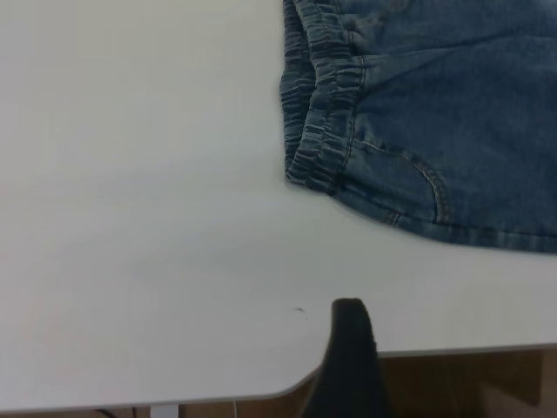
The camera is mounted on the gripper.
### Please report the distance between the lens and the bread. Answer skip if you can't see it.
skip

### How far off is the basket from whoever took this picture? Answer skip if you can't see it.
skip

